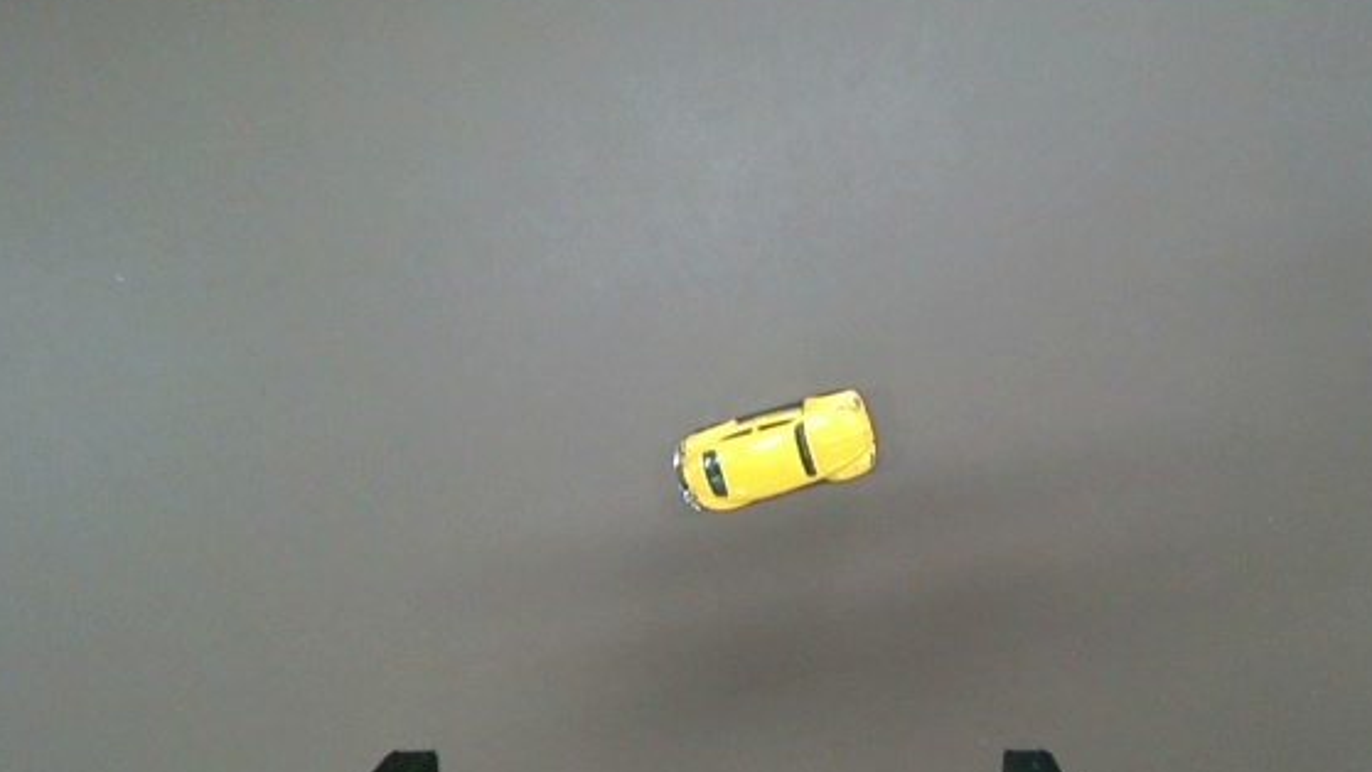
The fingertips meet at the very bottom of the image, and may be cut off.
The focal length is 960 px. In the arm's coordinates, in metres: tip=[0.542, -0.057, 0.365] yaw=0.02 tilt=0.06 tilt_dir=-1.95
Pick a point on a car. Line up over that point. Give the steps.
Car: pixel (736, 463)
Spot straight below the gripper: (780, 431)
Offset right in the image ≈ -0.023 m
Offset up in the image ≈ -0.016 m
Image right, in the arm's axes = (cos(yaw), sin(yaw)) = (cos(0.02), sin(0.02)) = (1.000, 0.020)
Image up, in the arm's axes = (-sin(yaw), cos(yaw)) = (-0.020, 1.000)
Move = offset right × image right + offset up × image up = -0.023 × (1.000, 0.020) + (-0.016) × (-0.020, 1.000) = (-0.023, -0.016) m
New position = tip + move = (0.542, -0.057) + (-0.023, -0.016) = (0.519, -0.073) m
Distance to move = √((-0.023)² + (-0.016)²) = 0.028 m
Already lined up (within 0.02 m)? 0.028 ≥ 0.02, so no
